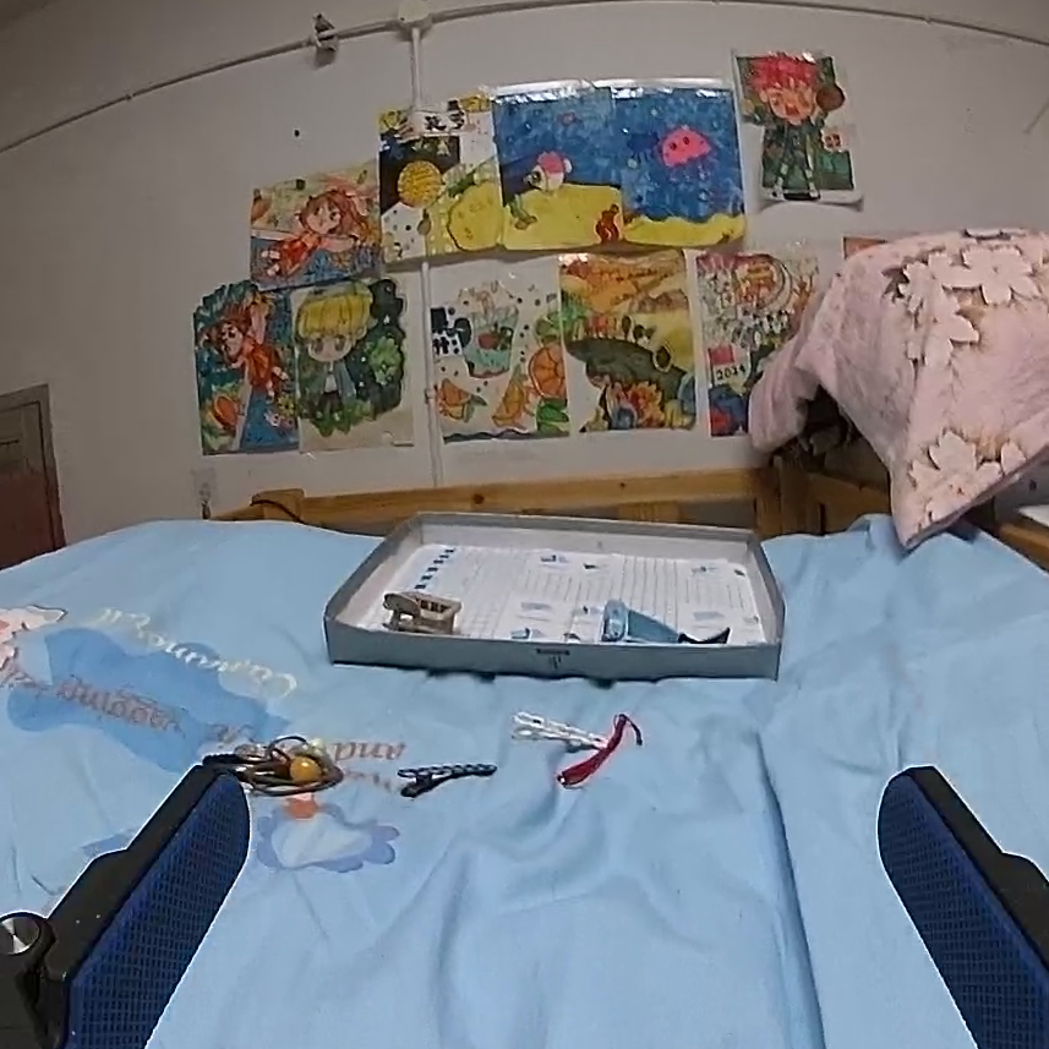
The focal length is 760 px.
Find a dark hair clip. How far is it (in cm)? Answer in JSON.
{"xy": [435, 776], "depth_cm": 39.7}
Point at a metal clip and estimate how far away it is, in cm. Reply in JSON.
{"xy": [420, 612], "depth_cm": 57.9}
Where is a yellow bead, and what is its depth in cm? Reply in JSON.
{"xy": [295, 769], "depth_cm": 40.4}
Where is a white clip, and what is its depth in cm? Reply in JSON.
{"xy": [552, 732], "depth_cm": 44.7}
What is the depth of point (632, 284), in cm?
143.9
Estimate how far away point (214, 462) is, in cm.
156.6
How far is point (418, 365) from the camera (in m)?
1.498
